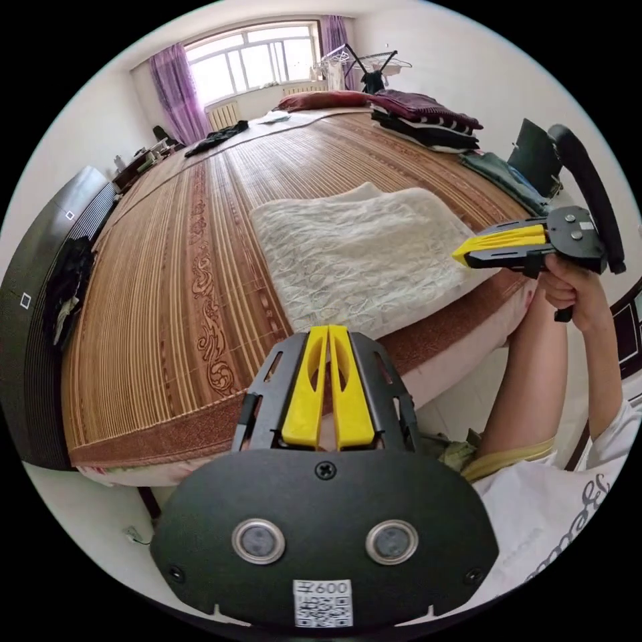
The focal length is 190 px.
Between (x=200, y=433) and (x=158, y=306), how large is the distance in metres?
0.369

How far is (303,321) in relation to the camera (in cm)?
30.1

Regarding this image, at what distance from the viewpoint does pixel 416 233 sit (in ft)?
1.149

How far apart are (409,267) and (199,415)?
0.506 m

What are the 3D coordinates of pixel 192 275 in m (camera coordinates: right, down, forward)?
(-0.357, -0.140, 0.425)

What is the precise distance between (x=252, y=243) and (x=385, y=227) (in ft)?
1.083

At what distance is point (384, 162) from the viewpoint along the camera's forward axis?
1.905 ft

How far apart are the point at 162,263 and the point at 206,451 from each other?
1.904 feet

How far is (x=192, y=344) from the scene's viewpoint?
35.6 cm

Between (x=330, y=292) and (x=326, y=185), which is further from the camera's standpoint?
(x=326, y=185)

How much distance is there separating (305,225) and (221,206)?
17.03 inches

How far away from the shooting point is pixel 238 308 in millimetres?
374

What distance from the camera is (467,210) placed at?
1.401ft

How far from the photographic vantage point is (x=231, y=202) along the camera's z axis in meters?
0.534

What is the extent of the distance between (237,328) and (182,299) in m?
0.208

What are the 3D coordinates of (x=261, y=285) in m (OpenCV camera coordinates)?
(-0.139, -0.091, 0.390)

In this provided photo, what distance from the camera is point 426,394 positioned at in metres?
0.321

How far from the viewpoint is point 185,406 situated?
12.11 inches

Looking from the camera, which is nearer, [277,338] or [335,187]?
[277,338]

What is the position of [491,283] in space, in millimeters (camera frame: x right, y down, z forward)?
(416, -111, 351)

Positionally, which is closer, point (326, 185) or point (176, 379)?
point (176, 379)
